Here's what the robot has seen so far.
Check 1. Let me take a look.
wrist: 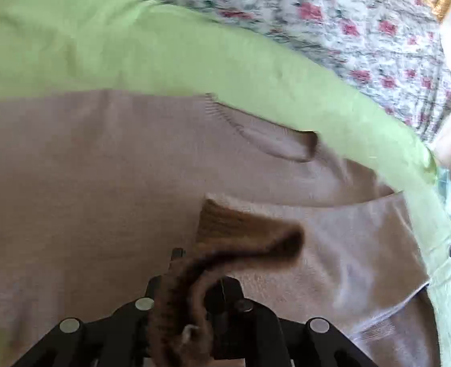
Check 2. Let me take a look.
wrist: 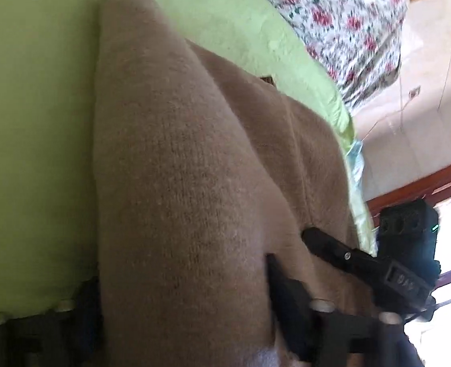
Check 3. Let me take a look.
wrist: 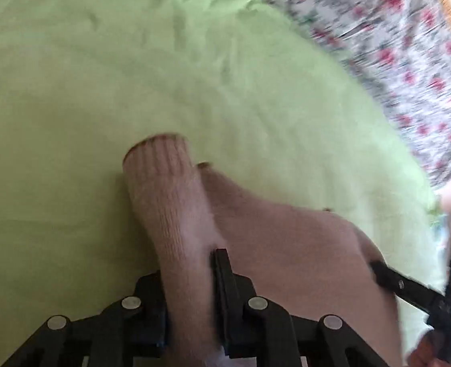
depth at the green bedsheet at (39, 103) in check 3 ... 12 cm
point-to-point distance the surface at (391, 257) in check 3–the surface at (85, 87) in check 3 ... 47 cm
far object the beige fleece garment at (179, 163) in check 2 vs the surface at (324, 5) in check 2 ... the surface at (324, 5) in check 2
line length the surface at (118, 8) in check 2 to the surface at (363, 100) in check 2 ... 82 cm
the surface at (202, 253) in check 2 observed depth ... 8 cm
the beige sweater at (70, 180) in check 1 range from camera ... 16 cm
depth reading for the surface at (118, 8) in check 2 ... 11 cm
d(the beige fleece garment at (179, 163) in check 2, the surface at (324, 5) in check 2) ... 44 cm
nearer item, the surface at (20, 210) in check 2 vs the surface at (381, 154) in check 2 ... the surface at (20, 210) in check 2
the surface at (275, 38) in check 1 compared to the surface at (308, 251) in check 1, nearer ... the surface at (308, 251) in check 1
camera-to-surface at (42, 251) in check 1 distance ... 12 cm
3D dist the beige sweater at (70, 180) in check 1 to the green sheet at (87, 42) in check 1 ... 19 cm
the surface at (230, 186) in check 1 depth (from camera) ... 23 cm
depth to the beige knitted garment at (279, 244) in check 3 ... 15 cm
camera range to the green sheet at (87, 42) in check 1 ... 23 cm
